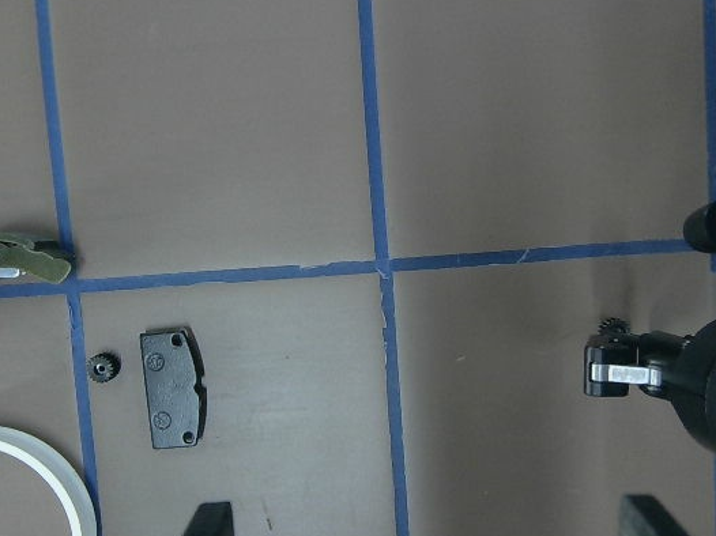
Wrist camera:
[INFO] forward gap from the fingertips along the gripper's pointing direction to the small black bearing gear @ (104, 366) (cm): 31.1
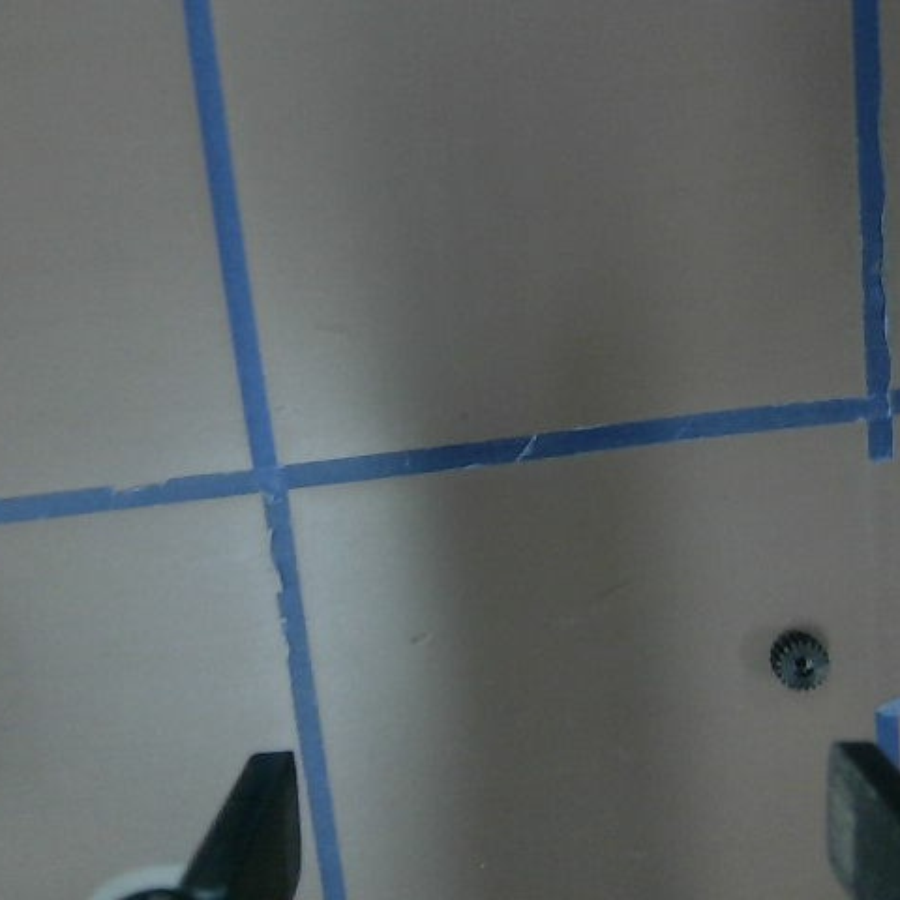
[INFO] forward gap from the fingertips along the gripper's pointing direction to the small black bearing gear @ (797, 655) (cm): 19.4
